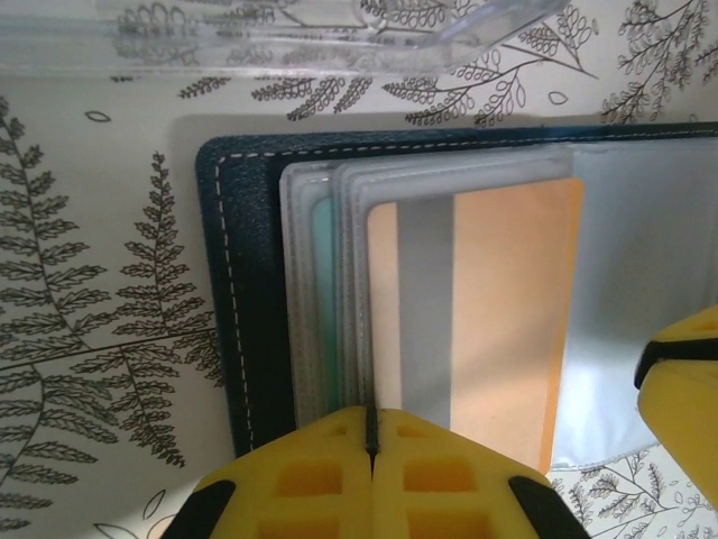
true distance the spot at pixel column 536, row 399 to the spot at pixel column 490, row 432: 16 mm
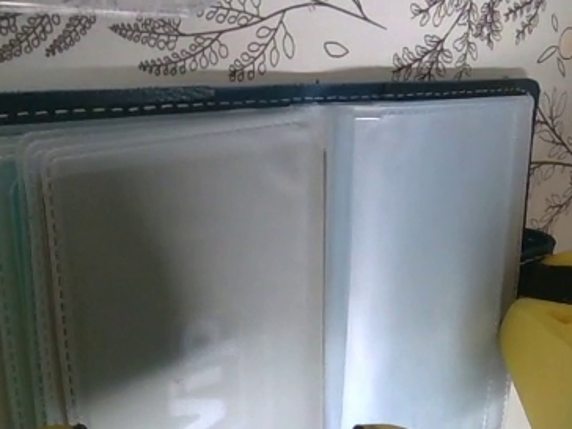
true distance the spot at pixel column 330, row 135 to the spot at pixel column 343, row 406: 60 mm
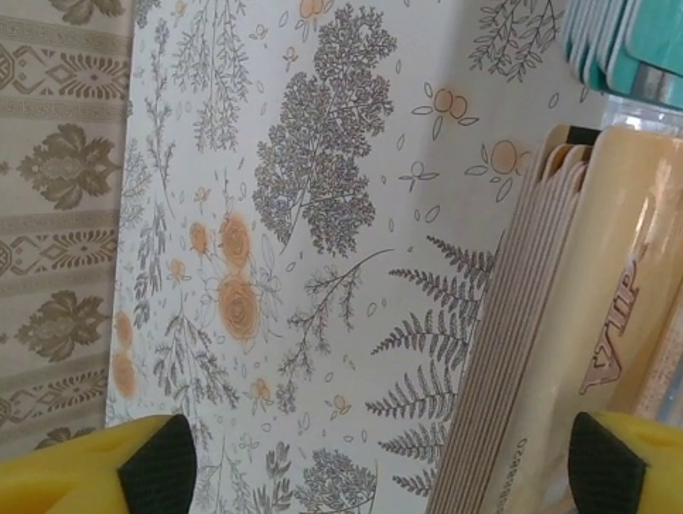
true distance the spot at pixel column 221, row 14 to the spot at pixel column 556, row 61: 209 mm
